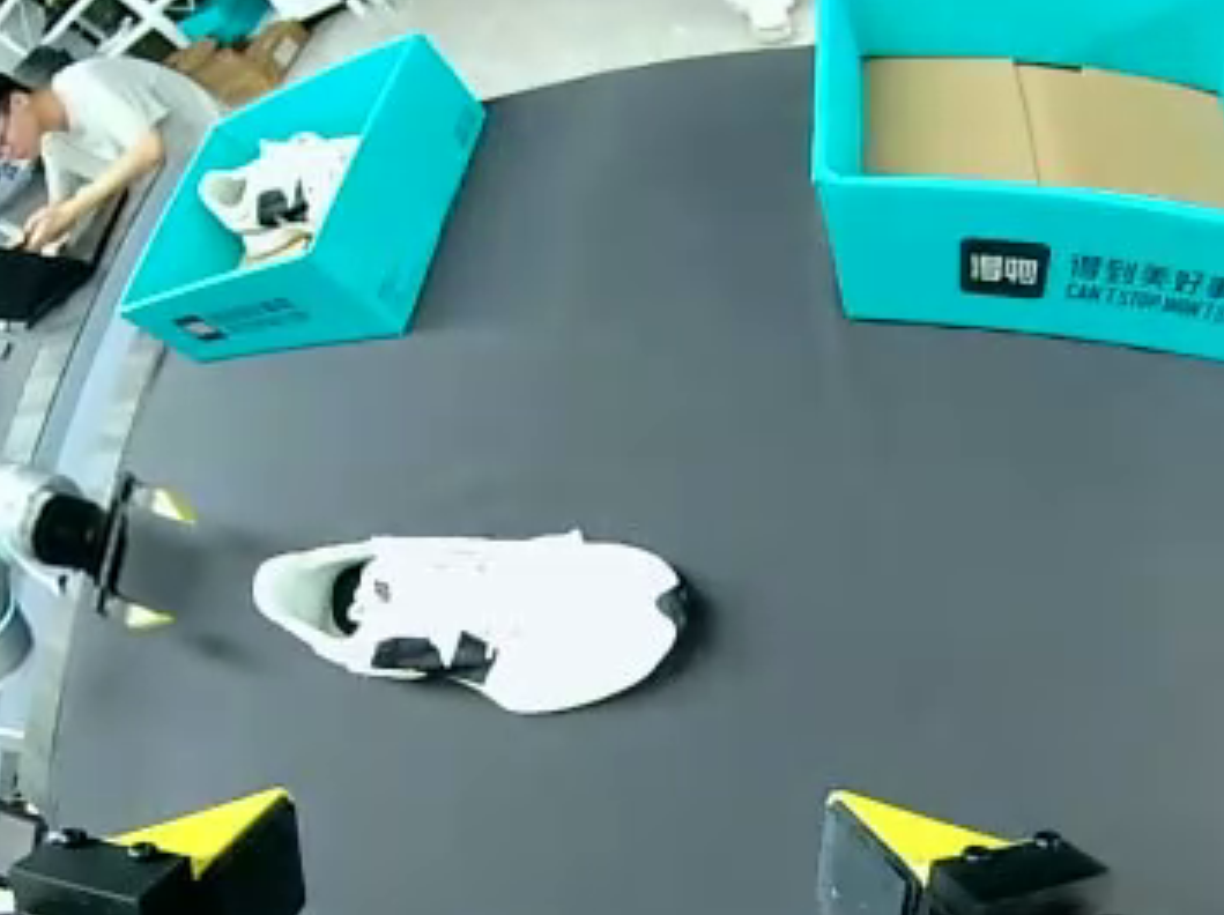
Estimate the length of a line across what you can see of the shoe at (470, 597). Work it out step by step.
Real size ≈ 10.1 cm
Endpoints: (469, 539), (474, 688)
Size in pixels = √((474 − 469)² + (688 − 539)²) = 149 px
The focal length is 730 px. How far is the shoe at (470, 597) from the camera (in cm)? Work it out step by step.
Depth = focal length × real size / size in pixels = 730 × 10.1 / 149 = 49.5 cm
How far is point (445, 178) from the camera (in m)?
0.67
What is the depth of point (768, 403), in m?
0.48
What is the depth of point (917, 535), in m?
0.41
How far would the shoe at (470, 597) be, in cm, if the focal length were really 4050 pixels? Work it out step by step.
Depth = focal length × real size / size in pixels = 4050 × 10.1 / 149 = 274.5 cm
